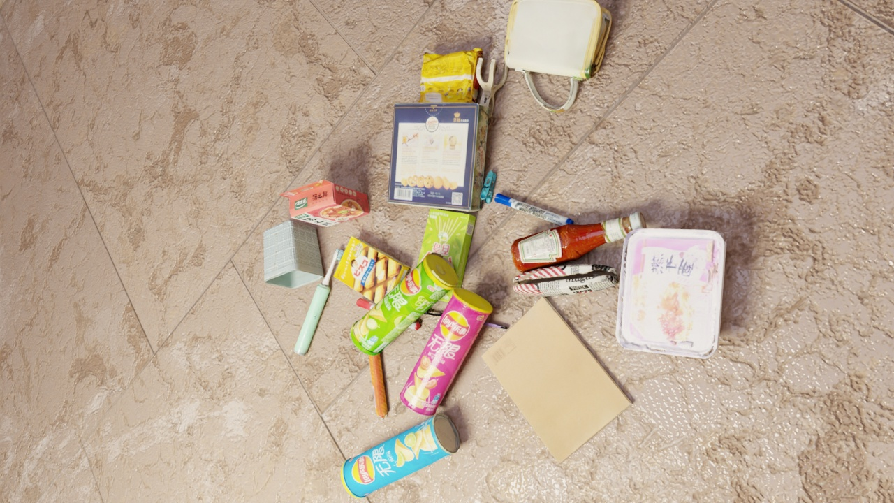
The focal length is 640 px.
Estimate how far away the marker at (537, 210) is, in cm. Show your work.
Edges: (494, 196), (571, 224)
Physical size across the view ≈ 13.4 cm
Apparent size = √((571 - 494)² + (224 - 196)²) = 82 px
Depth = focal length · physical size / apparent size = 640 · 13.4 / 82 = 104.6 cm
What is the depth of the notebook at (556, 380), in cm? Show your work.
Edges: (509, 328), (596, 434)
Physical size across the view ≈ 21.4 cm
Apparent size = √((596 - 509)² + (434 - 328)²) = 137 px
Depth = focal length · physical size / apparent size = 640 · 21.4 / 137 = 100.0 cm
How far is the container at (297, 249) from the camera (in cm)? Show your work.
Edges: (293, 220), (293, 288)
Physical size across the view ≈ 13.5 cm
Apparent size = 288 - 220 = 68 px
Depth = focal length · physical size / apparent size = 640 · 13.5 / 68 = 127.1 cm
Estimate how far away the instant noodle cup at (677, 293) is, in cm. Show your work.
Edges: (672, 229), (672, 355)
Physical size across the view ≈ 17.7 cm
Apparent size = 355 - 229 = 126 px
Depth = focal length · physical size / apparent size = 640 · 17.7 / 126 = 89.9 cm
